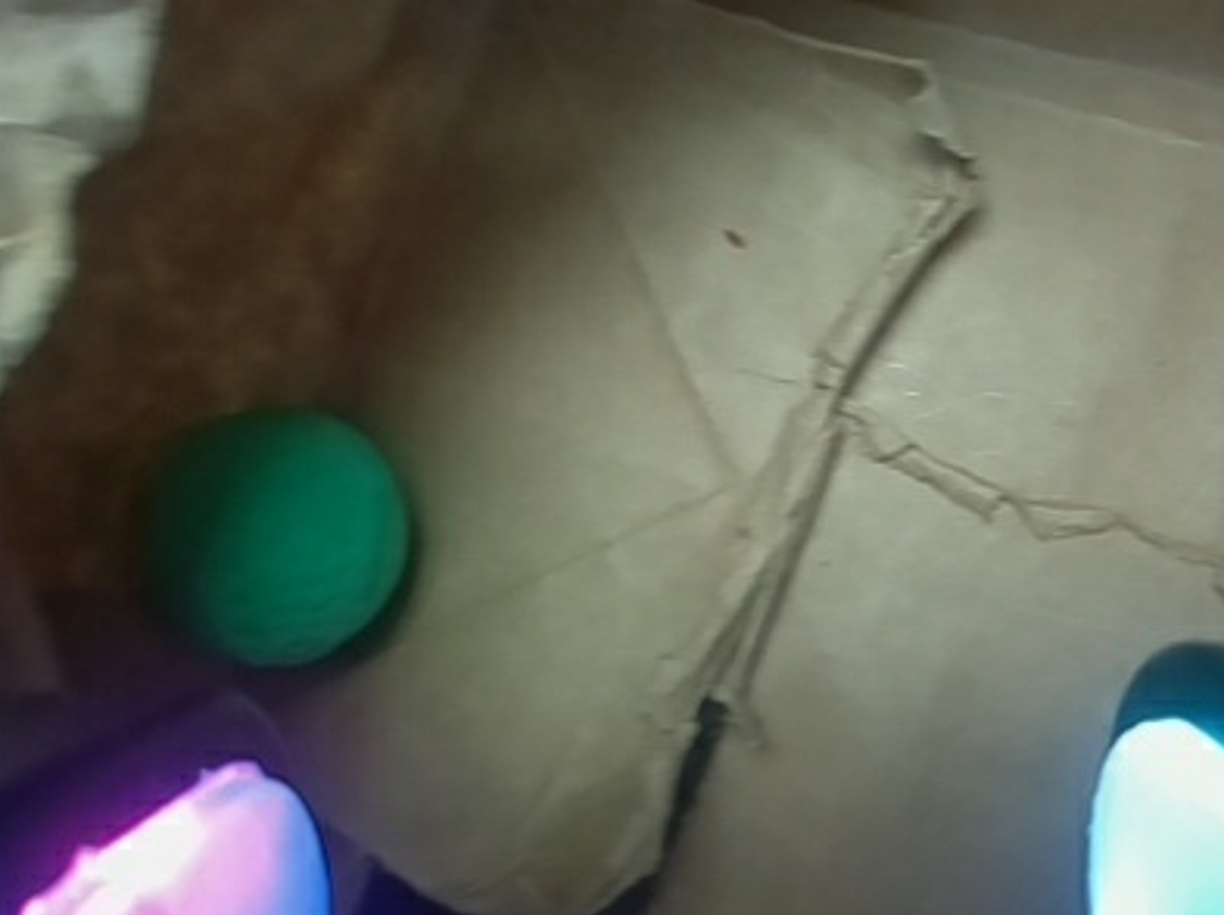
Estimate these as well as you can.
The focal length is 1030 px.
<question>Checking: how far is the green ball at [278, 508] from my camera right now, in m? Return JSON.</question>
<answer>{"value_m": 0.150}</answer>
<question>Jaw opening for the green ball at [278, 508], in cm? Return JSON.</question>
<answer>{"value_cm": 3.8}</answer>
